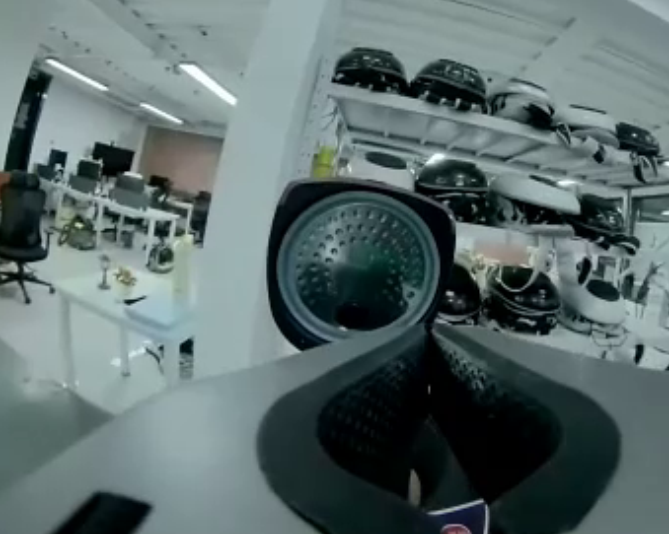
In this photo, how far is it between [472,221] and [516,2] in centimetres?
158.4

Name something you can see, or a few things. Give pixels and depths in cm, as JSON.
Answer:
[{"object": "lid", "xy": [360, 263], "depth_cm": 44.4}]

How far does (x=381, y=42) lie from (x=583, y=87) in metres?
1.988

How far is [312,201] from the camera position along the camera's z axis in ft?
1.354

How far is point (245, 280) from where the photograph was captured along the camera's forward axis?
3.350ft

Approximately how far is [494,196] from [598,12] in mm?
1211

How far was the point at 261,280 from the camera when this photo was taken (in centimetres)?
102.9

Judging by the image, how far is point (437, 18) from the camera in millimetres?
1567

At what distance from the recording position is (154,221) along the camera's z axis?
4578 mm

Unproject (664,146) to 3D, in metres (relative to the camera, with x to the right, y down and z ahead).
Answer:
(4.120, -1.290, 2.083)

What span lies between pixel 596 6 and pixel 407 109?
123.5cm

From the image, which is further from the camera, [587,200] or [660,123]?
[660,123]

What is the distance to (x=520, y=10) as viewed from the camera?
1.189 m

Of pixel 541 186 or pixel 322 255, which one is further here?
pixel 541 186

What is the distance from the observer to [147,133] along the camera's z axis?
6.735 meters

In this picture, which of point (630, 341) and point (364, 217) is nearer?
point (364, 217)

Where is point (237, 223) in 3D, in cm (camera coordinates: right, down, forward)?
(-31.6, -13.1, 99.2)

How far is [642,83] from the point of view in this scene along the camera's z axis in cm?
130.5
